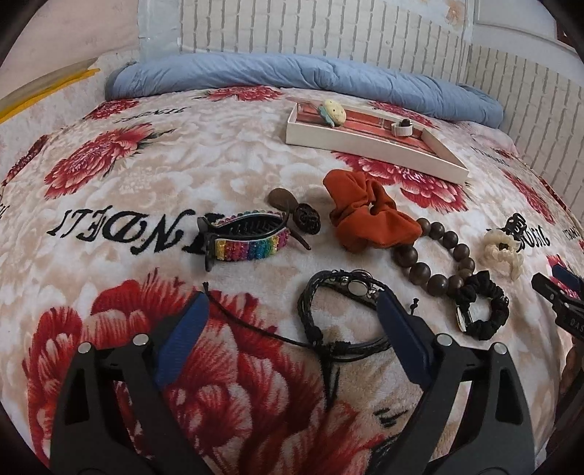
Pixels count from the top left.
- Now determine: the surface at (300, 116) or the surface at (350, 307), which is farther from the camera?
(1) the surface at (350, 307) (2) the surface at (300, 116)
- (2)
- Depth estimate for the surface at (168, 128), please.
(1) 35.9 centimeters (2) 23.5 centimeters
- (1)
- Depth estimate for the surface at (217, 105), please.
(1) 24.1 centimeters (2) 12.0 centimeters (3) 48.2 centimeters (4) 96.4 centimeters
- (3)
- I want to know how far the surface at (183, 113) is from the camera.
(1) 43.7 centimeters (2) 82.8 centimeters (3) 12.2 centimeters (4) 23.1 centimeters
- (1)
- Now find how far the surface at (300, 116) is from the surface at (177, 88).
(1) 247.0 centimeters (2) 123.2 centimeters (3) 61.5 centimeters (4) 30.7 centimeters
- (3)
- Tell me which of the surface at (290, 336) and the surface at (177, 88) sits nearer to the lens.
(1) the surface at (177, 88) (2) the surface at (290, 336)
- (2)
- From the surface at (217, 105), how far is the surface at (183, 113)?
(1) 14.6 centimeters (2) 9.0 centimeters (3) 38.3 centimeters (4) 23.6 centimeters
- (2)
